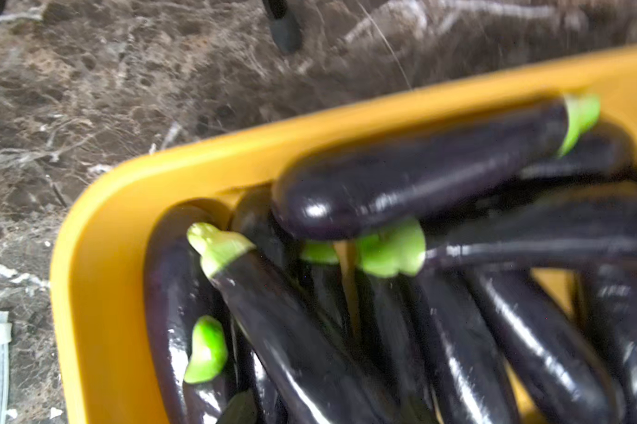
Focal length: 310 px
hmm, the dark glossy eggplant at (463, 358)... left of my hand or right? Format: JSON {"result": "right"}
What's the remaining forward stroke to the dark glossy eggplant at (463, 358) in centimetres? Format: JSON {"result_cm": 5.7}
